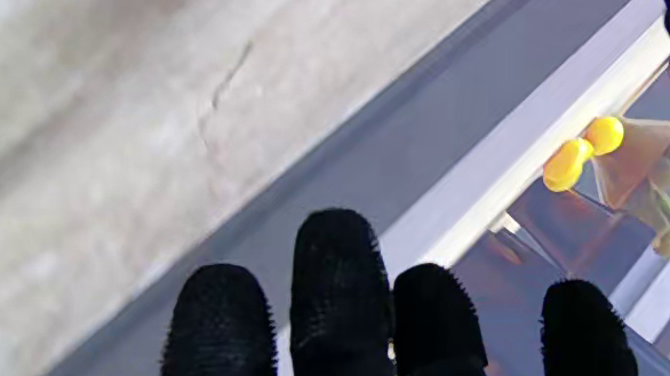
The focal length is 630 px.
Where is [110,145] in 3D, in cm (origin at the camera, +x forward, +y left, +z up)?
(29.6, 9.0, 1.6)

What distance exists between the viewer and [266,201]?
47.5 cm

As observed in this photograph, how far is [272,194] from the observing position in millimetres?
477

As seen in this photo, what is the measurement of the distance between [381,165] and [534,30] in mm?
196

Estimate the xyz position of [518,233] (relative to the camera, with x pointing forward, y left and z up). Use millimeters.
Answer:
(454, -138, -33)

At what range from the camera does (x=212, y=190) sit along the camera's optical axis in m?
0.414

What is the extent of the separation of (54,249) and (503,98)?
0.343 m

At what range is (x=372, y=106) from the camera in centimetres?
51.2

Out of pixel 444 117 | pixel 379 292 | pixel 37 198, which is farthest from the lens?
pixel 444 117

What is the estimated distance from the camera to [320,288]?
0.305 feet

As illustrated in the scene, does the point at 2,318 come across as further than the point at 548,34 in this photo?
No

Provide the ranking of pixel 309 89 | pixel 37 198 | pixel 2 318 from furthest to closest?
pixel 309 89
pixel 2 318
pixel 37 198

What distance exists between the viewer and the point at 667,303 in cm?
42.5

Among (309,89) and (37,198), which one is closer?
(37,198)

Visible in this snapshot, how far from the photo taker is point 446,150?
49.2 cm

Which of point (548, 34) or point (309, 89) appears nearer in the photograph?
point (309, 89)

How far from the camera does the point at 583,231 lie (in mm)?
454

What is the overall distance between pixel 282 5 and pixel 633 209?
312 mm

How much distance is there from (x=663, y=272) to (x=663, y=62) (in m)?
0.209

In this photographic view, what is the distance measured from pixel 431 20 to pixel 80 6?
30.9 centimetres

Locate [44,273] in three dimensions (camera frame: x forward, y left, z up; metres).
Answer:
(0.334, 0.133, -0.043)

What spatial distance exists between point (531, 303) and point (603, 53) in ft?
0.822

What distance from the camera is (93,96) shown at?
263 mm
